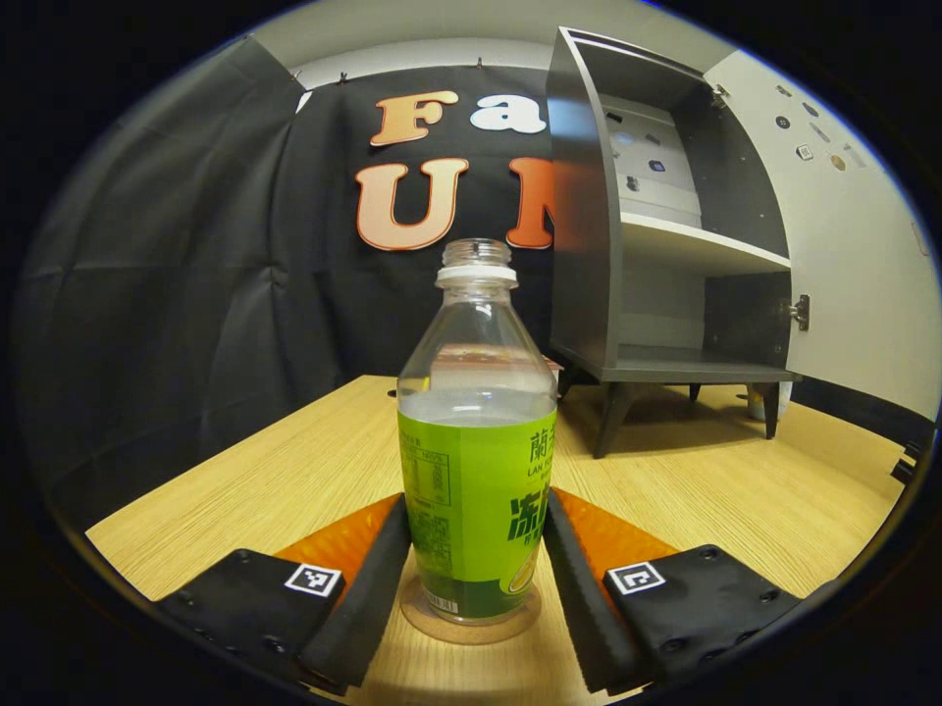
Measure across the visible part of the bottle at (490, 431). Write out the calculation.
Actual span ≈ 5.4 cm
Endpoints: (399, 431), (554, 431)
Span in pixels = 554 - 399 = 155 px
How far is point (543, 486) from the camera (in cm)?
10.6
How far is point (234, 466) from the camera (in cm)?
26.5
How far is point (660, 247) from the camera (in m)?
0.378
